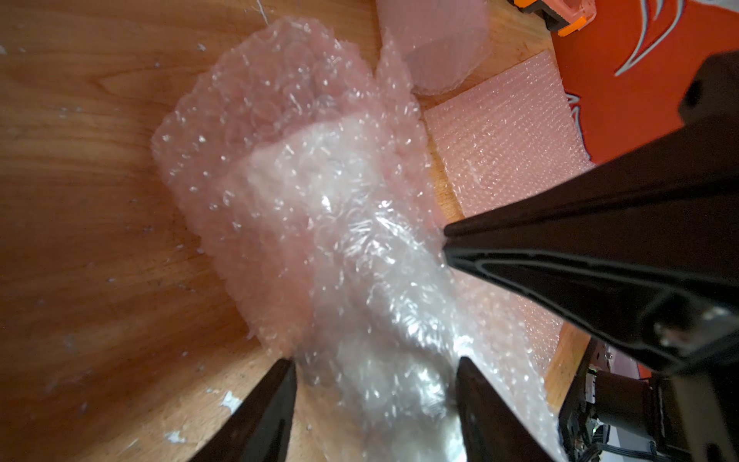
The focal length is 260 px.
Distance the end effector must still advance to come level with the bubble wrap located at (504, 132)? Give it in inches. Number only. 10.2
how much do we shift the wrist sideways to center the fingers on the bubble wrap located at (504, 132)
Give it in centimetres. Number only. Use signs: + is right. 15.6
